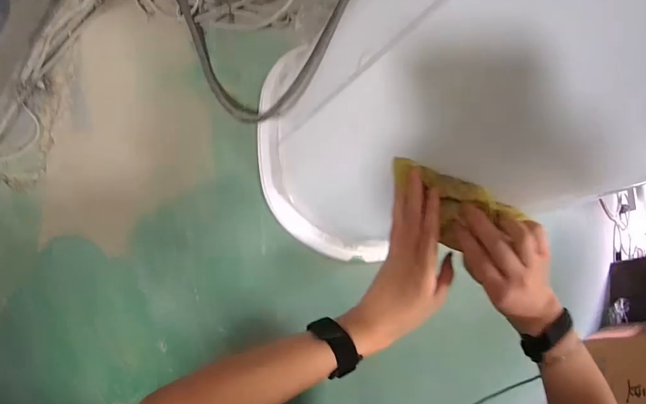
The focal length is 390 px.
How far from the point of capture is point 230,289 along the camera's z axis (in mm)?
582

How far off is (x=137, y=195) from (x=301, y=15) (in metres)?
0.472

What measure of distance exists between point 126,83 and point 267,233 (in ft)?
1.104

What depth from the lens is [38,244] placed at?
17.66 inches

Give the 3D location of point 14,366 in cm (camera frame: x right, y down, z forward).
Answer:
(-45.4, 27.6, 42.0)

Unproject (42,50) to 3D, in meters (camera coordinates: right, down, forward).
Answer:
(-0.451, -0.230, 0.474)

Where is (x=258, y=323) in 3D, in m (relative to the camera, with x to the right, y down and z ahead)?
(-0.100, 0.197, 0.603)

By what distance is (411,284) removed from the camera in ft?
1.155

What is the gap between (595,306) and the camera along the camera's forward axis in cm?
113.9

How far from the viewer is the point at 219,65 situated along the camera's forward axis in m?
0.644

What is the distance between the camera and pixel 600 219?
1.251 meters

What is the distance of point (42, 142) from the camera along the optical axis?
19.07 inches

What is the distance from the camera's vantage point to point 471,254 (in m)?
0.333

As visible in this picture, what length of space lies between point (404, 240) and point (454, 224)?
0.164ft

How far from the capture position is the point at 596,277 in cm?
118.5

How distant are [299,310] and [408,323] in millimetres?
311

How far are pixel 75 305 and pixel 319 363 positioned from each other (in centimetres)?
37.4

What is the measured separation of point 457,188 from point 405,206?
0.176ft
